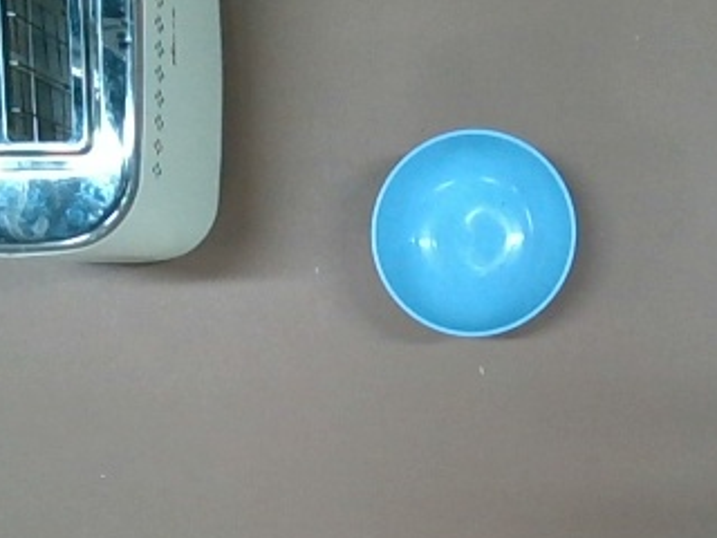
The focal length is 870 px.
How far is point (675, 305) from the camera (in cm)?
62.5
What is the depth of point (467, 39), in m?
0.608
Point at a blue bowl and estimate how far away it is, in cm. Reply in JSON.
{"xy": [473, 220], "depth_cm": 60.9}
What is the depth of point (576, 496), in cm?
64.5
